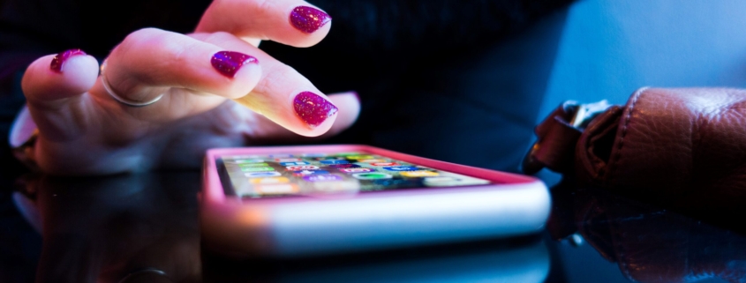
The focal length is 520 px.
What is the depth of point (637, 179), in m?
0.145
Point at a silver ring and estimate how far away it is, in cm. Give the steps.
Position in the image: (122, 98)
Opposite edges: (101, 79), (147, 105)
Apparent size = √((147 - 101)² + (105 - 79)²) = 53 px
Physical size ≈ 1.7 cm
Distance = focal length × physical size / apparent size = 520 × 1.7 / 53 = 16.7 cm
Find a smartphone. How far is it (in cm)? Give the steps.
Position in the image: (357, 200)
Opposite edges: (203, 200), (547, 203)
Apparent size = √((547 - 203)² + (203 - 200)²) = 344 px
Physical size ≈ 6.5 cm
Distance = focal length × physical size / apparent size = 520 × 6.5 / 344 = 9.8 cm
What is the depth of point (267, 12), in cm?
15.1
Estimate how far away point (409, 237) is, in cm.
9.4
